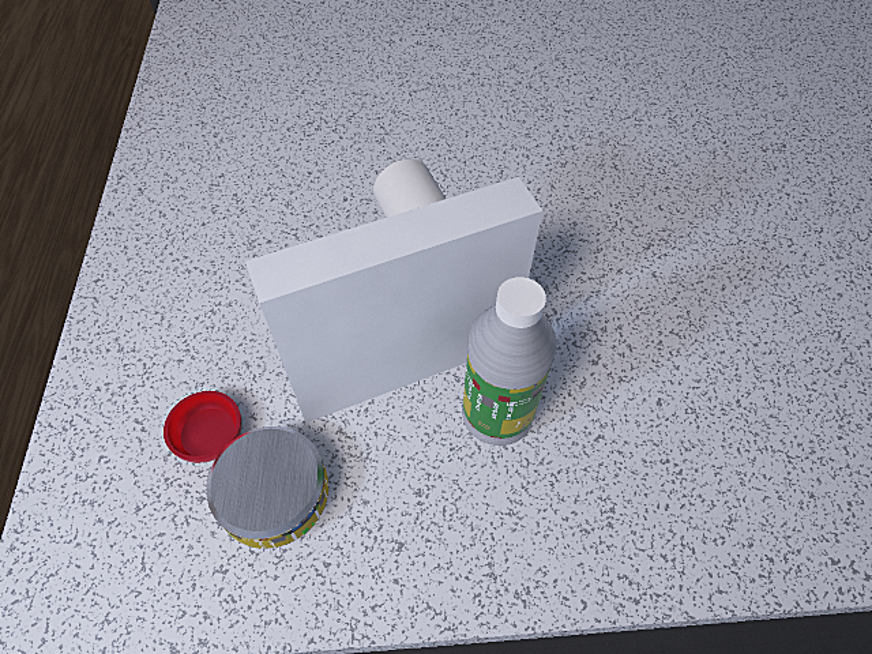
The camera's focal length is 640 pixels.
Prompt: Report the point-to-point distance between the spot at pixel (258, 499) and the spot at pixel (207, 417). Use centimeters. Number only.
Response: 10.3

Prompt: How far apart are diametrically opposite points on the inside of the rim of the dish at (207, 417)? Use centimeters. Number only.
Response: 5.3

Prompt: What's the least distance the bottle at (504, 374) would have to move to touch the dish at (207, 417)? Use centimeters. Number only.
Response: 17.7

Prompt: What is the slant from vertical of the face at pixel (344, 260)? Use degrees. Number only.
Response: 90

